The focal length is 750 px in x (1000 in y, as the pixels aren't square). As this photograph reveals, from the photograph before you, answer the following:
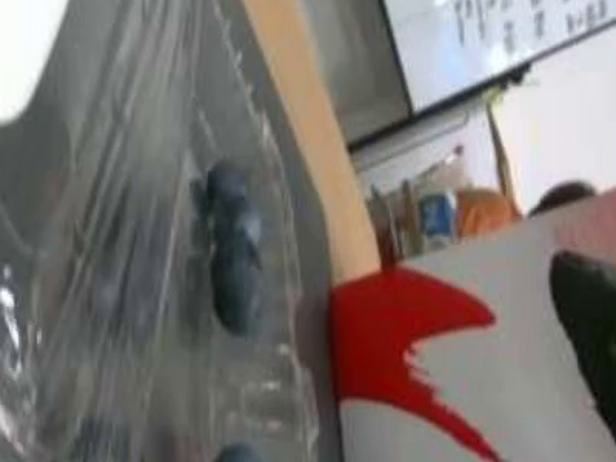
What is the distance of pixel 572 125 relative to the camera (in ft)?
11.005

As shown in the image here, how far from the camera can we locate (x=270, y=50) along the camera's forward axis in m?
0.530

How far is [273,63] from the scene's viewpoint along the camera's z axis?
52.6 centimetres

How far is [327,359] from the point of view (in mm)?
467

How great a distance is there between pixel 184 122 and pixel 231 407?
0.083 m

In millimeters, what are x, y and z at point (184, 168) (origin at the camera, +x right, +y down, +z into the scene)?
(-47, -17, 278)

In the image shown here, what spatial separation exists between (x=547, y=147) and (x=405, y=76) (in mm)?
658

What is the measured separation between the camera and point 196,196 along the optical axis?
0.289m

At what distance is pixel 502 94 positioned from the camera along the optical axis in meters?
3.261

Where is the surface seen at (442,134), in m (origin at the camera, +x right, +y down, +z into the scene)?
(0.562, -0.312, 3.405)

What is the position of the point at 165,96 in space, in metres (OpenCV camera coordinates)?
(-0.052, -0.037, 0.269)

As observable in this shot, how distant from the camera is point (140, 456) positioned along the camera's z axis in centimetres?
18.8

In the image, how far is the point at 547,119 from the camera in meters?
3.337

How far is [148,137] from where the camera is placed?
24.3 cm
